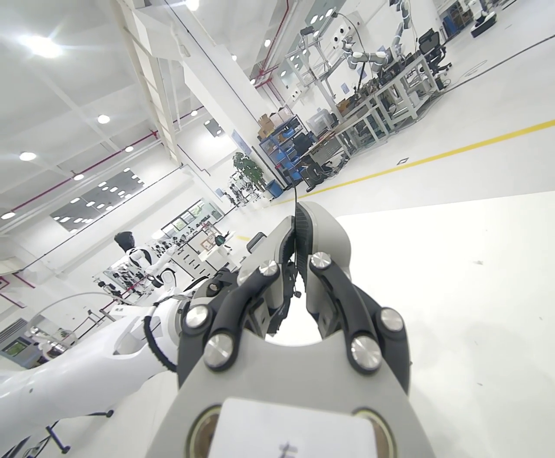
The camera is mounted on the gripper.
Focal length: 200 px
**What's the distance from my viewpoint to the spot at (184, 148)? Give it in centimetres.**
Maybe 639.8 cm.

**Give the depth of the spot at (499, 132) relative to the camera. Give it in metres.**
1.682 m or so.

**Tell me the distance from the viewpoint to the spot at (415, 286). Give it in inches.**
It's 13.7 in away.

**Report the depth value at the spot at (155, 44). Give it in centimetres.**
Its depth is about 313.6 cm.

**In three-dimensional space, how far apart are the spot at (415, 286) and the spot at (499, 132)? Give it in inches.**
roughly 87.6 in

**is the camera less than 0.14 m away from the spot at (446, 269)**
Nope.

